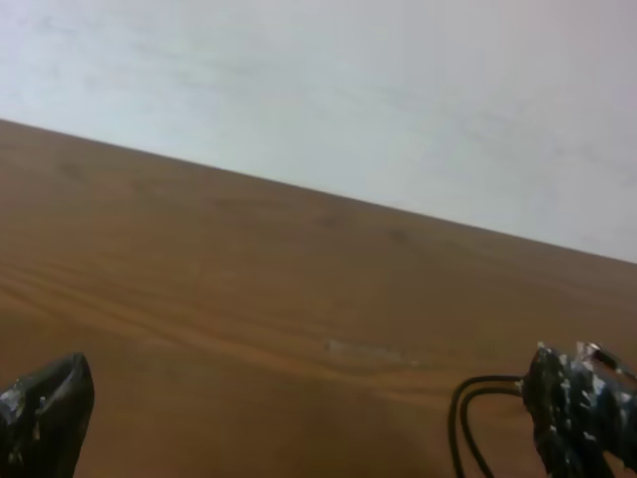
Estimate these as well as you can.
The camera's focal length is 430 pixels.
Measured from the camera, point column 128, row 341 is 313 millimeters away.
Of point column 159, row 291 and point column 185, row 44, the camera is closer to point column 159, row 291.
Taking point column 53, row 193 as the reference, the white wall seen at column 412, row 108 is farther away by 97 millimeters.
In camera coordinates, point column 70, row 84 has a depth of 573 millimeters.
